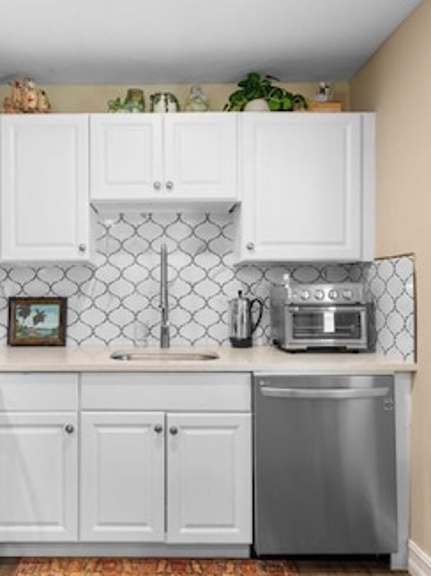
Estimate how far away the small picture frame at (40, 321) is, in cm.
306.2
